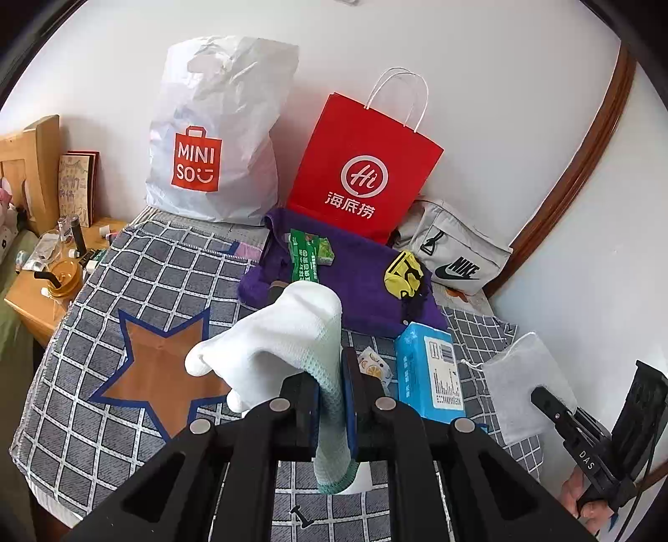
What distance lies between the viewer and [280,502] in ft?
0.642

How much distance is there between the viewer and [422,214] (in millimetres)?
514

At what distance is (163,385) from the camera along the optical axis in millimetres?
227

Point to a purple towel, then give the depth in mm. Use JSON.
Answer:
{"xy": [359, 284], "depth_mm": 468}

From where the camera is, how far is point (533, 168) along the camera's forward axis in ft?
1.642

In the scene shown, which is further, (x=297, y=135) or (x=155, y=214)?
(x=297, y=135)

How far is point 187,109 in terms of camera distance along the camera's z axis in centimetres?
24.7

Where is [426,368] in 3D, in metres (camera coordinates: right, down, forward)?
(0.132, 0.109, 0.326)

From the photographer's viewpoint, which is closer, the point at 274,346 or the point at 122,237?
the point at 274,346

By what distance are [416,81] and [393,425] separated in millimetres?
585

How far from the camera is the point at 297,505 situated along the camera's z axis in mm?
199

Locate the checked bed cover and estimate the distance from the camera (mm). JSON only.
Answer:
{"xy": [125, 292], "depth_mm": 268}

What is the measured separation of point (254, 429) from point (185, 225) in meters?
0.429

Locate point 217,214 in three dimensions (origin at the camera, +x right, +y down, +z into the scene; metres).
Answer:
(-0.190, -0.128, 0.391)

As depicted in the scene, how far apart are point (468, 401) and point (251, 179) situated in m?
0.525

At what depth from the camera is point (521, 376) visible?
0.192m

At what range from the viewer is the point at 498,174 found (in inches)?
20.87

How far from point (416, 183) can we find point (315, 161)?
0.192 meters

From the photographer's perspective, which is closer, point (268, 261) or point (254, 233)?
point (268, 261)

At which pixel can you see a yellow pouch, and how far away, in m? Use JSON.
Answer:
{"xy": [403, 273], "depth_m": 0.501}

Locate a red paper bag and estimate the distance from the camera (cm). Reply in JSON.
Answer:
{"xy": [363, 175], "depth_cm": 42.6}

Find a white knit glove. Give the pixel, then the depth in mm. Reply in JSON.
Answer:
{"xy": [284, 334], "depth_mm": 94}
